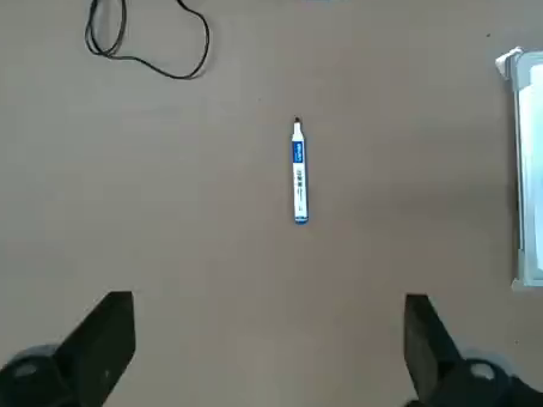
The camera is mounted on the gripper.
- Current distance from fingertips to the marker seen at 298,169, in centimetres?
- Roughly 44.4 centimetres.
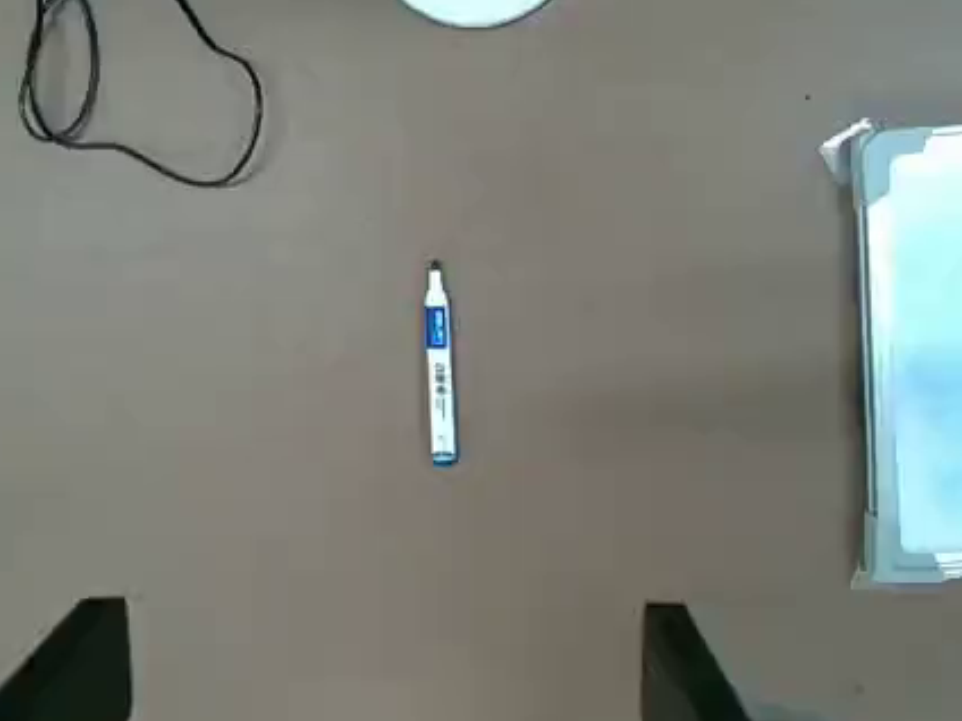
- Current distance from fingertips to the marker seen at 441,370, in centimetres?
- Roughly 43.1 centimetres.
